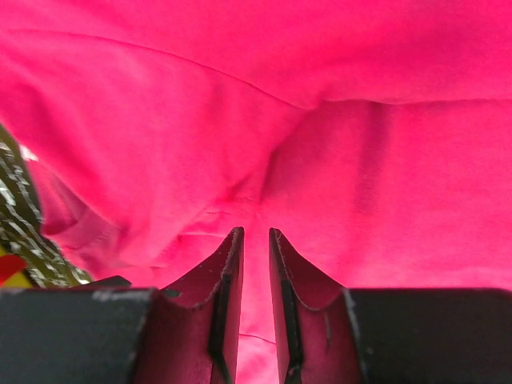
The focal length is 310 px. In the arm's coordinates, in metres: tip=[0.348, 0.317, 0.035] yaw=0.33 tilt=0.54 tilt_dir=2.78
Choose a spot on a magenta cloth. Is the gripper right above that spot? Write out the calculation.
Magenta cloth: at (346, 126)
Going straight down, the gripper lands at: (272, 214)
Gap right in the picture ≈ 0.032 m
Gap up in the picture ≈ 0.053 m
Picture right, in the arm's axes = (cos(yaw), sin(yaw)) = (cos(0.33), sin(0.33)) = (0.946, 0.324)
Picture up, in the arm's axes = (-sin(yaw), cos(yaw)) = (-0.324, 0.946)
Move = gap right · picture right + gap up · picture up = 0.032 · (0.946, 0.324) + 0.053 · (-0.324, 0.946) = (0.013, 0.061) m
Goal = tip + move = (0.348, 0.317) + (0.013, 0.061) = (0.361, 0.378) m
Distance to move = √(0.013² + 0.061²) = 0.062 m
Lined up (within 0.02 m)? 0.062 ≥ 0.02, so no
